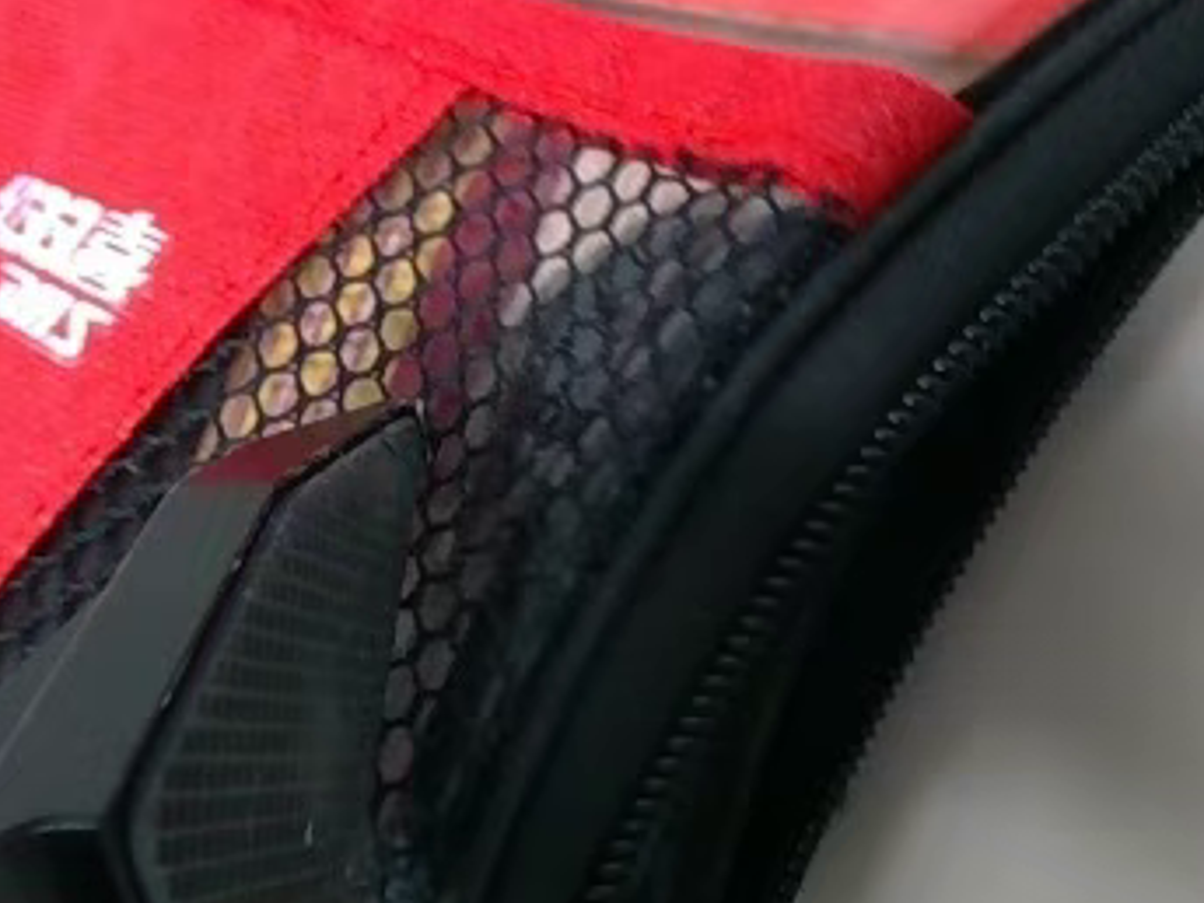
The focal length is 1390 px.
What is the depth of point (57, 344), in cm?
13.3
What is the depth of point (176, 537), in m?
0.07
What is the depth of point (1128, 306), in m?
0.11
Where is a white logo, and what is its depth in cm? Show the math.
Position in the image: (75, 257)
Edges: (1, 323), (85, 198)
Apparent size = √((85 − 1)² + (323 − 198)²) = 151 px
Physical size ≈ 1.5 cm
Depth = focal length × physical size ÷ apparent size = 1390 × 1.5 ÷ 151 = 13.8 cm
